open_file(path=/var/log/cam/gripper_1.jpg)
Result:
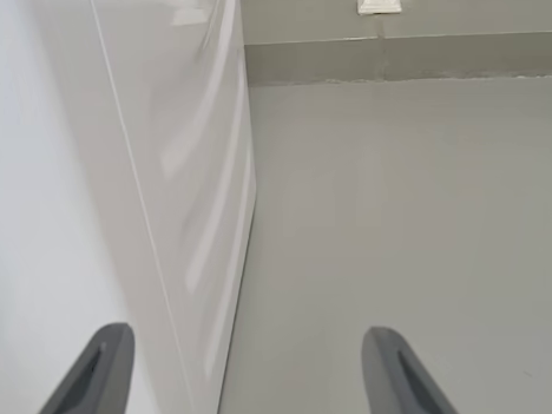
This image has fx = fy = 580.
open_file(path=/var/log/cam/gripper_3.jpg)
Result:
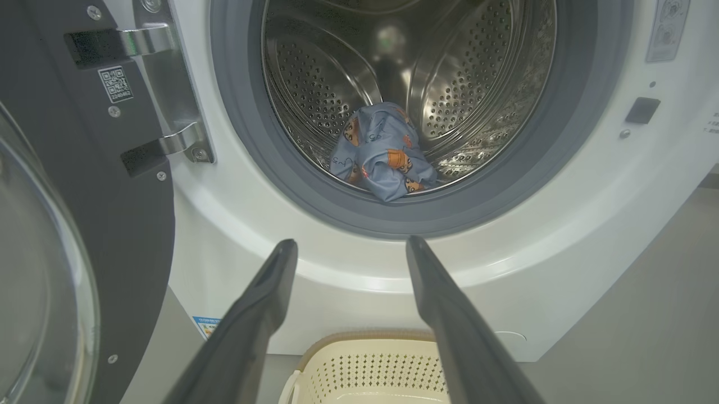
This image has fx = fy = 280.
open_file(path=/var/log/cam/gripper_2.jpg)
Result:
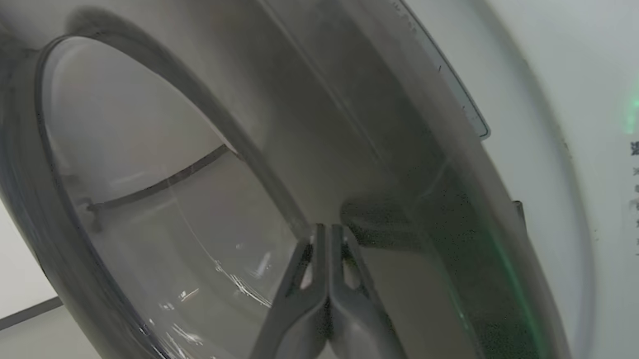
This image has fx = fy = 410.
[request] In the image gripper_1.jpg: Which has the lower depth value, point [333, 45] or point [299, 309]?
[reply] point [299, 309]
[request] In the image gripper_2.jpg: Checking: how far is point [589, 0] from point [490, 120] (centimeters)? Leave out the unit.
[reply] 4.6
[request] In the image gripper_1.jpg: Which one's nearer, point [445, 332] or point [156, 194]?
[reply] point [156, 194]
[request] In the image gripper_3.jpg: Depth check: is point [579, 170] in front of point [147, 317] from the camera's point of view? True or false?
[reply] False
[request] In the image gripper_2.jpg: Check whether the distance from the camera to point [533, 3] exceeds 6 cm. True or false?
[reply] True
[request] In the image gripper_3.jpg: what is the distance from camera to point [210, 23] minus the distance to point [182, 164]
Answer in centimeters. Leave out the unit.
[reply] -5.8
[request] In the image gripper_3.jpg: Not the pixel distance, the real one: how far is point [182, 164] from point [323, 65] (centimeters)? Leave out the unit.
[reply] 34.2
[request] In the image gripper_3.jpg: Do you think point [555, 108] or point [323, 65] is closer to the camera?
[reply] point [555, 108]
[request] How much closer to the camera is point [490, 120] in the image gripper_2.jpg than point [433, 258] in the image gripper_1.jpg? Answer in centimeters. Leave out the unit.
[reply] 46.5
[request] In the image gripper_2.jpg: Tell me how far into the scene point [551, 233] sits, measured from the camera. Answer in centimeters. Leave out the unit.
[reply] 13.9
